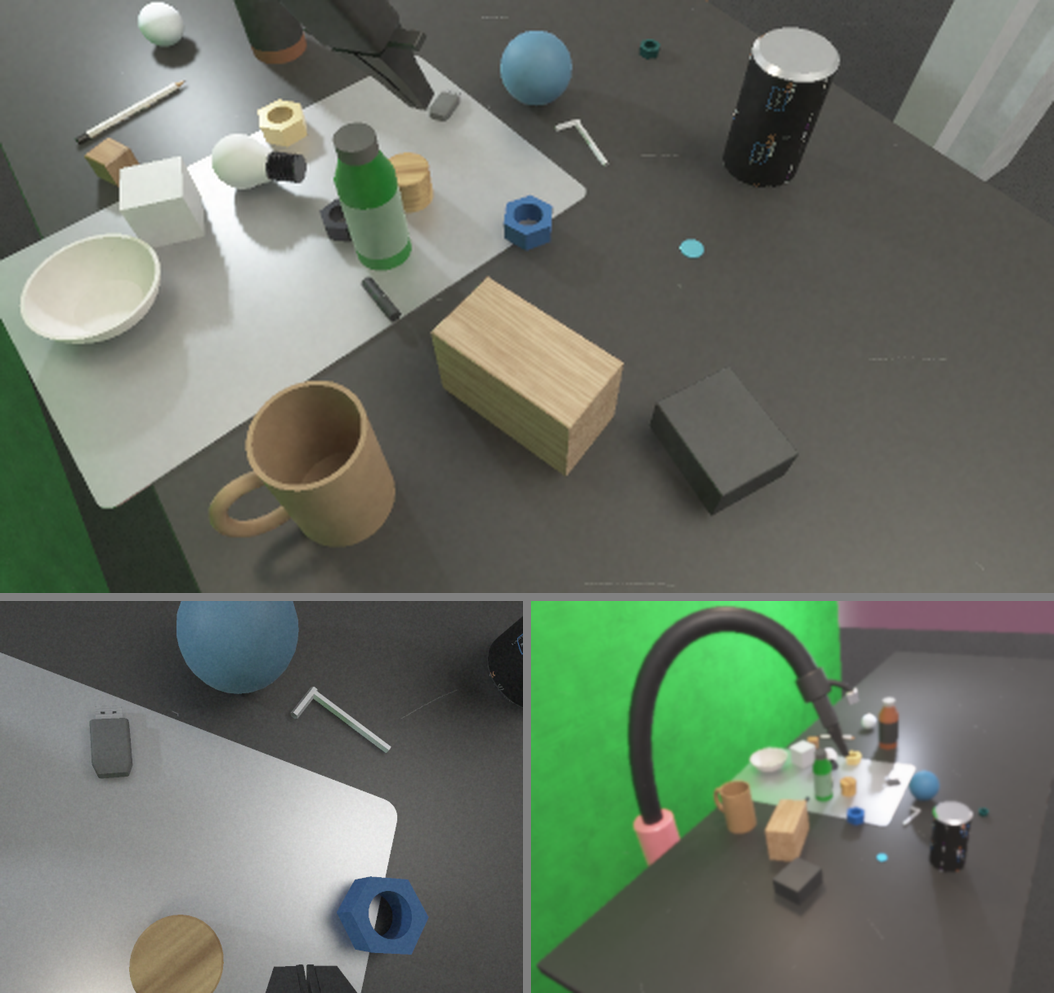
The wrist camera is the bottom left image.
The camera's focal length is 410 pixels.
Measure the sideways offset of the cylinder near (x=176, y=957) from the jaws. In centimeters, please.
4.8 centimeters to the left
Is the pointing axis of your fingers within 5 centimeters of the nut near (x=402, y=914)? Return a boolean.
false
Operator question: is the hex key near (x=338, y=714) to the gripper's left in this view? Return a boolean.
false
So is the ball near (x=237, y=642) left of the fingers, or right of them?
left
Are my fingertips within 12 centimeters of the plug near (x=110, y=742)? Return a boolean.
false
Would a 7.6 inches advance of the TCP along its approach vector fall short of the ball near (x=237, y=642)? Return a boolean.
false
